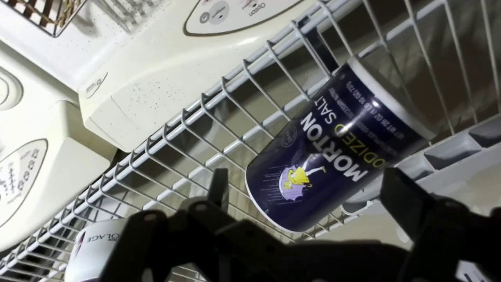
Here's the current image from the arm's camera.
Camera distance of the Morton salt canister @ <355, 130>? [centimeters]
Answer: It's roughly 19.2 cm from the lens.
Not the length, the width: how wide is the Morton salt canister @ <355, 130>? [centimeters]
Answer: Somewhere near 7.4 cm.
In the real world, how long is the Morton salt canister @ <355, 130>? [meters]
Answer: It's about 0.134 m long.
